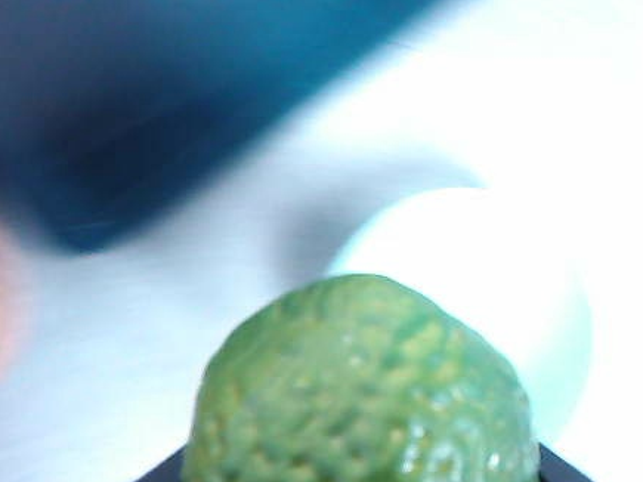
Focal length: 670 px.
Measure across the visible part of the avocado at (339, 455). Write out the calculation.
True size ≈ 4.8 cm
Opposite edges: (185, 455), (538, 455)
Apparent size = 538 − 185 = 353 px
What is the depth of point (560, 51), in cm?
34.3
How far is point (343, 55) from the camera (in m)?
0.312
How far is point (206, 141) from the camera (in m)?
0.294
